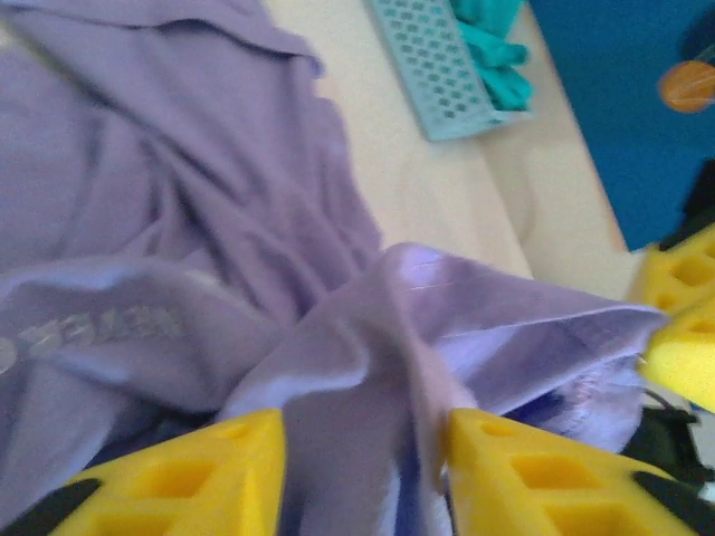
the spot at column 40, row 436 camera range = 12 centimetres.
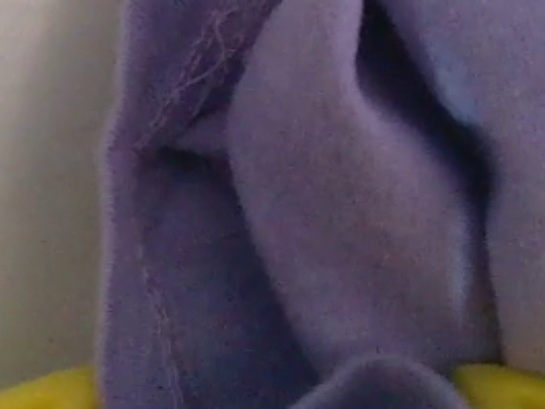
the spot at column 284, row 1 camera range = 8 centimetres.
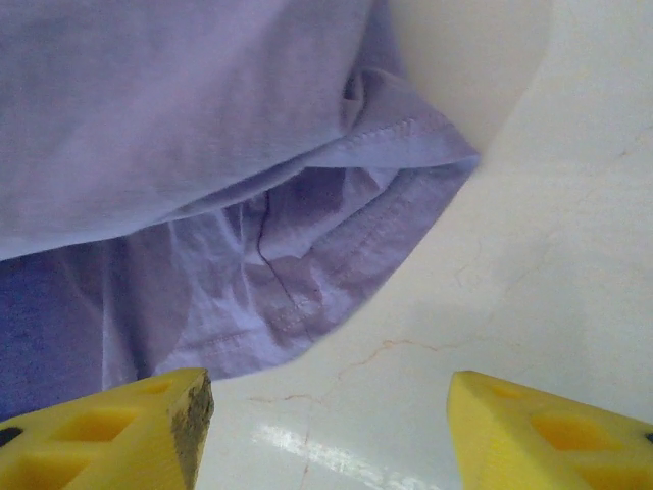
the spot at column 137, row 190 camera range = 11 centimetres.
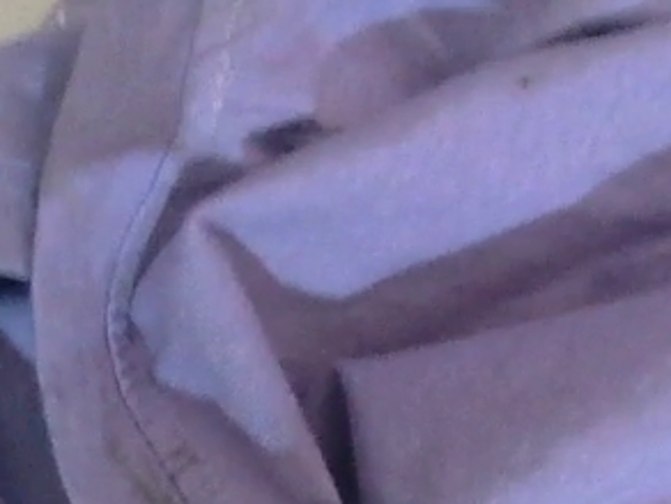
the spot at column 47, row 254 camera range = 13 centimetres.
